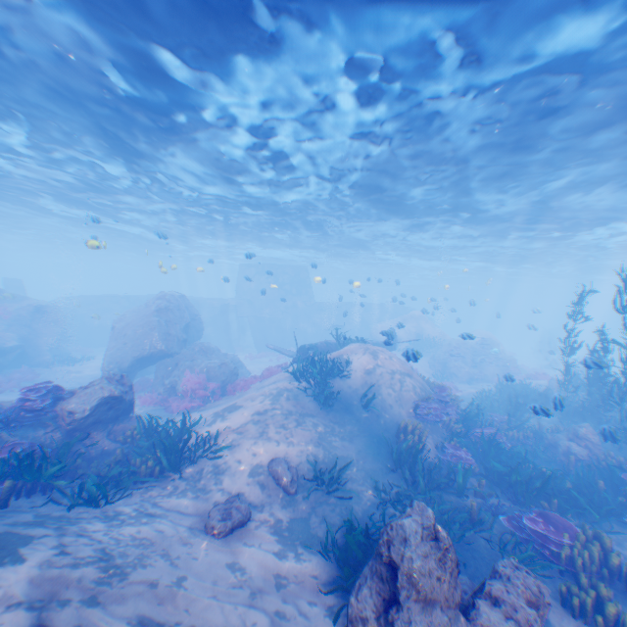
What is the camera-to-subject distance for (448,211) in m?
21.7

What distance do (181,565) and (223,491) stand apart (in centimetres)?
290

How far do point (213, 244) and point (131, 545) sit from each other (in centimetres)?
3790

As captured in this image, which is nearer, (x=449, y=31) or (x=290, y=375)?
(x=449, y=31)

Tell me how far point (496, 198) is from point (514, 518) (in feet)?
56.6

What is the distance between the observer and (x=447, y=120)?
1166 cm

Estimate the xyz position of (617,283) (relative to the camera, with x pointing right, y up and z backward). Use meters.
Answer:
(51.91, 5.10, -53.50)

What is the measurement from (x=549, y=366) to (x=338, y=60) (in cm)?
4086

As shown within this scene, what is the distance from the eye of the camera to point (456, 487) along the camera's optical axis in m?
9.10

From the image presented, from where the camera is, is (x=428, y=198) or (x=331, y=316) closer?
(x=428, y=198)

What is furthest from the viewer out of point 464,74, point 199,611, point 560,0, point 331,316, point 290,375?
point 331,316

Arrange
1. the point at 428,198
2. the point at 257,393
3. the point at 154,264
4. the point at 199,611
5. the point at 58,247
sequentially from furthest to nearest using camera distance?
the point at 154,264 → the point at 58,247 → the point at 428,198 → the point at 257,393 → the point at 199,611

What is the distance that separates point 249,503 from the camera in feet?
27.0

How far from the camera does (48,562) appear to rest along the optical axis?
4.52 meters

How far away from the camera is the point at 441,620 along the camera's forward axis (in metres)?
4.36

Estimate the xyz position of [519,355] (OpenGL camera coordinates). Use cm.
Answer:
(3232, -652, -4912)

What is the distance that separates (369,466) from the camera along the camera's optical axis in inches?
397

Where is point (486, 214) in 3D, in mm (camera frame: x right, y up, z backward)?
(12040, 6924, -21828)

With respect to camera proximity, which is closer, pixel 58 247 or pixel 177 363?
pixel 177 363

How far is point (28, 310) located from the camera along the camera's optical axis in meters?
22.7

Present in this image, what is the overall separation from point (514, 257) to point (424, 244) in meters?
12.4

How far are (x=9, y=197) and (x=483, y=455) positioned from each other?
36.2m

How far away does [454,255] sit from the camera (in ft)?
122
